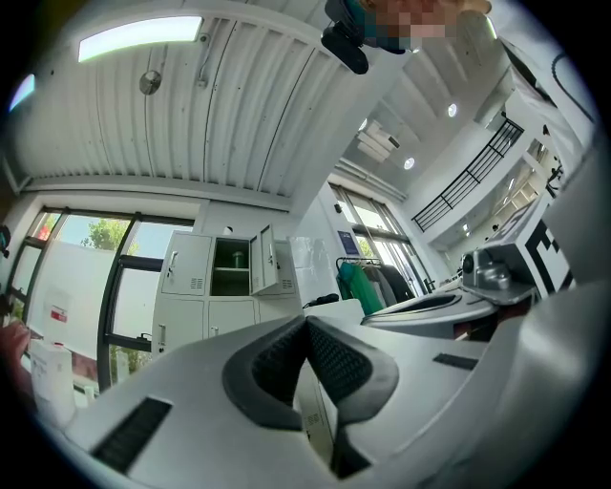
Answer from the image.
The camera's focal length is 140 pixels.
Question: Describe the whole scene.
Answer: This is a wide fisheye view of a bright indoor space with a corrugated white ceiling and dark-framed windows. Pale lockers stand near the middle, with clothes hanging on a rack to their right and a black railing on an upper level. The gripper's grey body and black-padded jaws fill the bottom of the view.

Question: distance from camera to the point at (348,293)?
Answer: ~1.43 meters.

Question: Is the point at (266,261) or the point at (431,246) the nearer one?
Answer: The point at (266,261).

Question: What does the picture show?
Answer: A fisheye view from a gripper shows a bright white room with lockers, large windows and a rack of hanging clothes.

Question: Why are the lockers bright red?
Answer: The lockers aren't red; they are white or light grey.

